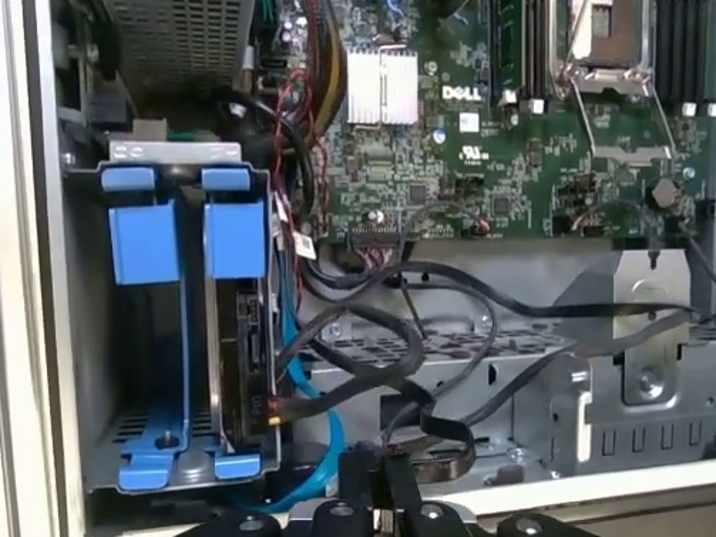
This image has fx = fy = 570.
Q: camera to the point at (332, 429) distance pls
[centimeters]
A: 21.2 cm
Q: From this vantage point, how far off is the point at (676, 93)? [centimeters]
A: 40.4 cm
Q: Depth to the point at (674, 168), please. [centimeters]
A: 41.5 cm
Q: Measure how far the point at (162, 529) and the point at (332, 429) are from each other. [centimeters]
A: 6.9 cm
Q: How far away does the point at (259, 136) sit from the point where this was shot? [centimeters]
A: 28.2 cm
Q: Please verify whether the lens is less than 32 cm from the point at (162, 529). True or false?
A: true
